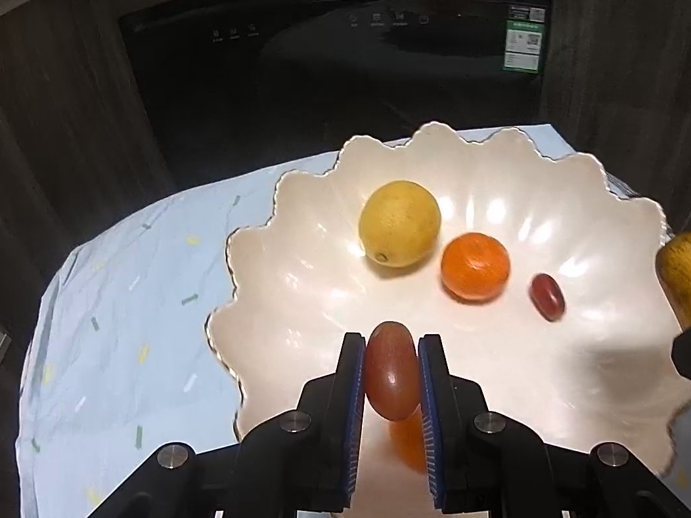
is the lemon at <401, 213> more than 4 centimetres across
Yes.

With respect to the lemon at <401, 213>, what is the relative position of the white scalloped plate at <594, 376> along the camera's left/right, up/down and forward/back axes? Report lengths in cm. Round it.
Right: 12 centimetres, down: 10 centimetres and back: 4 centimetres.

